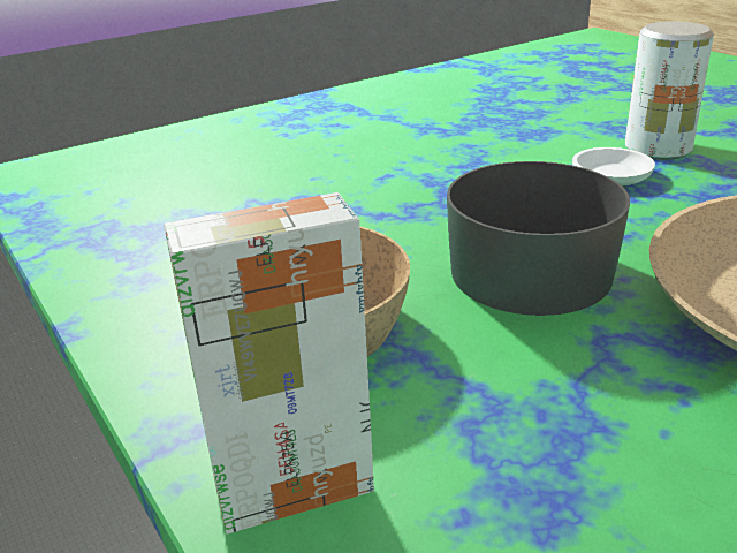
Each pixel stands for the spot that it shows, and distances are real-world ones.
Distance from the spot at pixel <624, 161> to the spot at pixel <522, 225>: 18.9 cm
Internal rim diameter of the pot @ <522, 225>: 12.4 cm
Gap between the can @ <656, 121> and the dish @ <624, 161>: 2.1 cm
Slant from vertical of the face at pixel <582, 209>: 4 deg
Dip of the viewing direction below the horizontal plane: 30 deg
